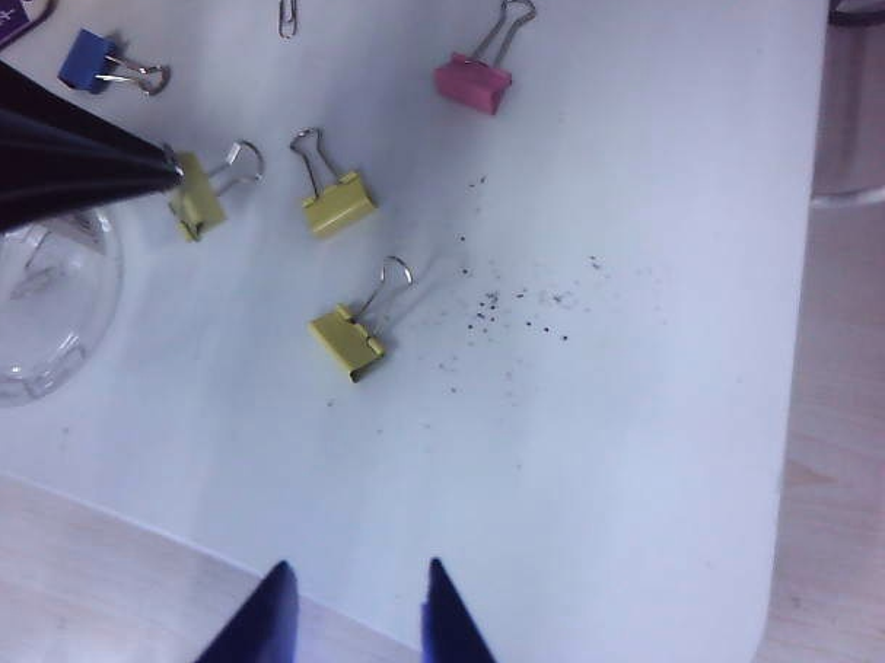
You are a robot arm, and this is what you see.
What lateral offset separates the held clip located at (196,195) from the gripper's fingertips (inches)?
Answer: 2.7in to the left
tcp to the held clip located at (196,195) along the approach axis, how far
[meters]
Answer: 0.139m
